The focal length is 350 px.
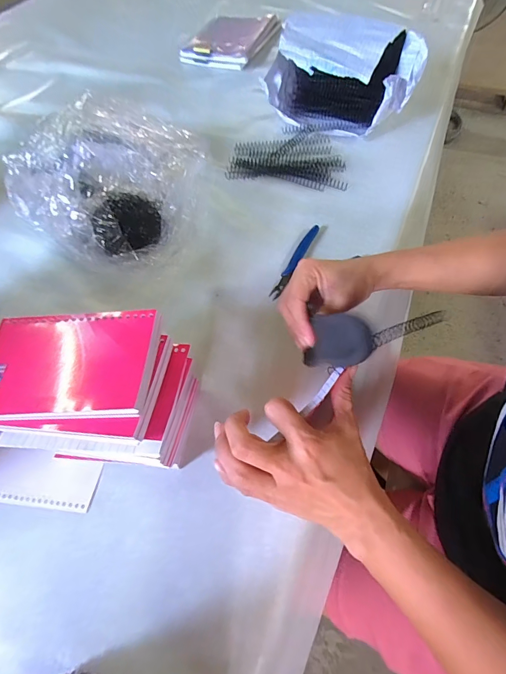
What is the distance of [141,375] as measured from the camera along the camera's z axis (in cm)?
27.8

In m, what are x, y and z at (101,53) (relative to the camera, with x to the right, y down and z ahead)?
(-0.386, -0.751, 0.904)

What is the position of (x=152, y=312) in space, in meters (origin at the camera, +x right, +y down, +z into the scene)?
(-0.078, -0.024, 0.296)

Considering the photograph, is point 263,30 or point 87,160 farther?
point 263,30

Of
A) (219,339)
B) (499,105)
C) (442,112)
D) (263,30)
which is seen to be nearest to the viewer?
(219,339)

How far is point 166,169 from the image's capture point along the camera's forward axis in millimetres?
469

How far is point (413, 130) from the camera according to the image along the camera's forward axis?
1.702 ft

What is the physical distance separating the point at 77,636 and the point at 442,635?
0.280 metres

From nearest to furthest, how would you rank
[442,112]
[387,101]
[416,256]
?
[416,256]
[387,101]
[442,112]

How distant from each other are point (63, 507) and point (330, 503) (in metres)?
0.258

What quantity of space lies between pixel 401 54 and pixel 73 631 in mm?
763

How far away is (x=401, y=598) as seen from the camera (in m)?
0.256

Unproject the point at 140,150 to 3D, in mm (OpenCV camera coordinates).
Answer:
(-145, -254, 466)

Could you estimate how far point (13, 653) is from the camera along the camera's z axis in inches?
12.96

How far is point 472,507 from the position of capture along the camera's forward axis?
1.098 ft

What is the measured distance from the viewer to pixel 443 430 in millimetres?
437

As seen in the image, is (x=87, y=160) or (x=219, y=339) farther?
(x=87, y=160)

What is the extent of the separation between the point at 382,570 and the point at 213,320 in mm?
293

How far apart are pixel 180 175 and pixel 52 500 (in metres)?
0.393

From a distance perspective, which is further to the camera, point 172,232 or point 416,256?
point 172,232

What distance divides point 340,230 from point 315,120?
23.8 centimetres

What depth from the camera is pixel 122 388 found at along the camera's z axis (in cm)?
27.1

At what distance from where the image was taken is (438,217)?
1.355 meters
